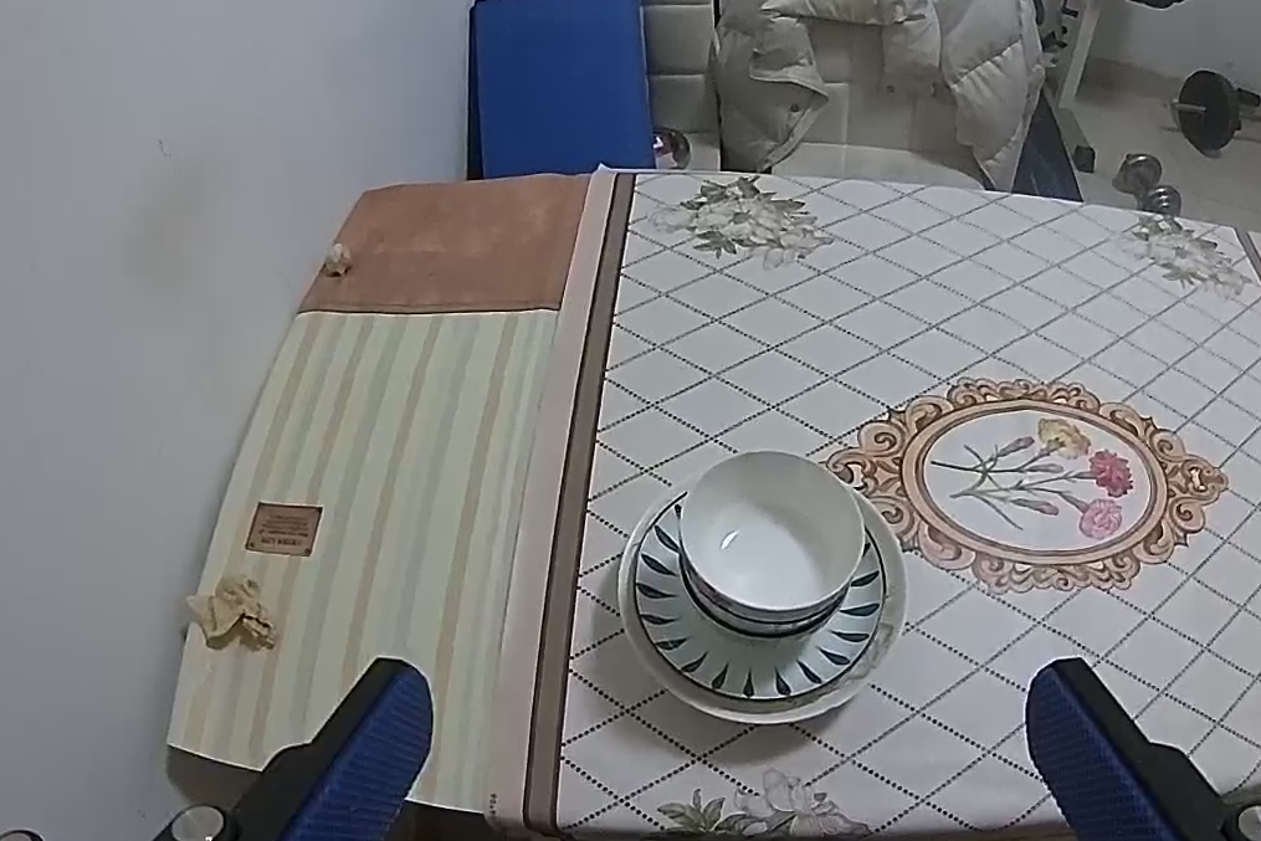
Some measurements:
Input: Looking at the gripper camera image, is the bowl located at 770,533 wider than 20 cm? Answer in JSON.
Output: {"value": false}
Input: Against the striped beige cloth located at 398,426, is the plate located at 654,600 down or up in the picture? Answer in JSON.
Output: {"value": "down"}
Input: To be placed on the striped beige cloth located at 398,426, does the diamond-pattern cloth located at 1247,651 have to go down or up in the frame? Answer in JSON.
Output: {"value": "up"}
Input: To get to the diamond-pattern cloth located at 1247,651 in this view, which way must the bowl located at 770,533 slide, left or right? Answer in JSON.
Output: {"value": "right"}
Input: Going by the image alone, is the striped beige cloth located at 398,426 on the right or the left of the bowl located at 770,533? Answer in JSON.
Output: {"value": "left"}
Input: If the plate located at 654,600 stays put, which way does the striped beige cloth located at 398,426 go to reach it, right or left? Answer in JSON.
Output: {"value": "right"}
